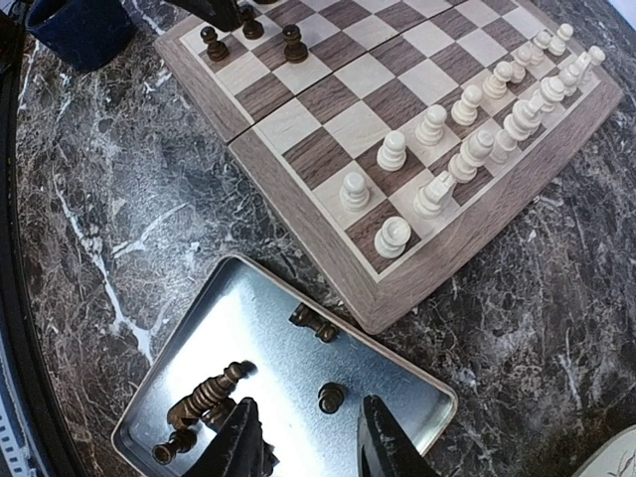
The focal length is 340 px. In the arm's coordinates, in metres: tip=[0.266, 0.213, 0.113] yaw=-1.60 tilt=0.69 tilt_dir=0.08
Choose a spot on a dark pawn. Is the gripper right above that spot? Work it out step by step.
Dark pawn: at (296, 54)
Where the gripper would land: (327, 367)
Error right in the picture ≈ -0.015 m
Error up in the picture ≈ 0.198 m
Picture right, in the arm's axes = (cos(yaw), sin(yaw)) = (cos(-1.60), sin(-1.60)) = (-0.029, -1.000)
Picture up, in the arm's axes = (-sin(yaw), cos(yaw)) = (1.000, -0.029)
Move = error right × picture right + error up × picture up = -0.015 × (-0.029, -1.000) + 0.198 × (1.000, -0.029) = (0.198, 0.009) m
Goal = tip + move = (0.266, 0.213) + (0.198, 0.009) = (0.464, 0.222) m
Length of the move = √(0.198² + 0.009²) = 0.198 m
Lined up (within 0.02 m)? 0.198 ≥ 0.02, so no
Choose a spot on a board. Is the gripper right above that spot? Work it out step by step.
Board: at (301, 124)
Where the gripper would land: (327, 367)
Error right in the picture ≈ -0.011 m
Error up in the picture ≈ 0.143 m
Picture right, in the arm's axes = (cos(yaw), sin(yaw)) = (cos(-1.60), sin(-1.60)) = (-0.029, -1.000)
Picture up, in the arm's axes = (-sin(yaw), cos(yaw)) = (1.000, -0.029)
Move = error right × picture right + error up × picture up = -0.011 × (-0.029, -1.000) + 0.143 × (1.000, -0.029) = (0.143, 0.007) m
Goal = tip + move = (0.266, 0.213) + (0.143, 0.007) = (0.409, 0.220) m
Length of the move = √(0.143² + 0.007²) = 0.143 m
Lined up (within 0.02 m)? 0.143 ≥ 0.02, so no
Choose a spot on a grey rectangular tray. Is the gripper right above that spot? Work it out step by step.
Grey rectangular tray: at (237, 320)
Where the gripper would land: (327, 367)
Error right in the picture ≈ -0.055 m
Error up in the picture ≈ 0.027 m
Picture right, in the arm's axes = (cos(yaw), sin(yaw)) = (cos(-1.60), sin(-1.60)) = (-0.029, -1.000)
Picture up, in the arm's axes = (-sin(yaw), cos(yaw)) = (1.000, -0.029)
Move = error right × picture right + error up × picture up = -0.055 × (-0.029, -1.000) + 0.027 × (1.000, -0.029) = (0.029, 0.054) m
Goal = tip + move = (0.266, 0.213) + (0.029, 0.054) = (0.295, 0.267) m
Length of the move = √(0.029² + 0.054²) = 0.061 m
Lined up (within 0.02 m)? 0.061 ≥ 0.02, so no
